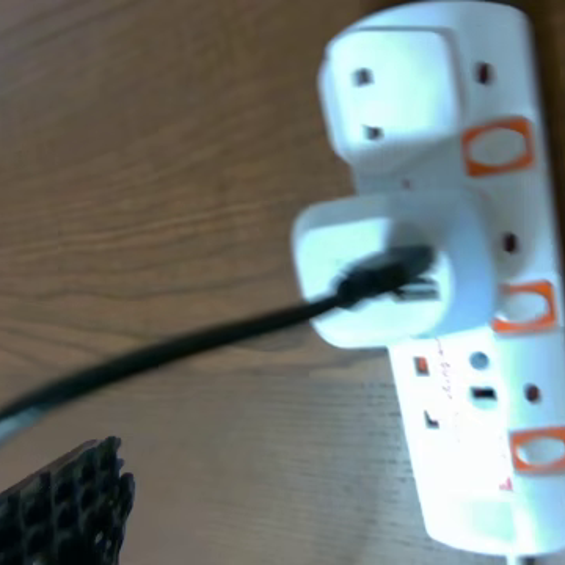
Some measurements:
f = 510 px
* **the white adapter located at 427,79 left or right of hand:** right
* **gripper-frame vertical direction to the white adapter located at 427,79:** up
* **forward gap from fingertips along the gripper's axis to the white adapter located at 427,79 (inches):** 4.0
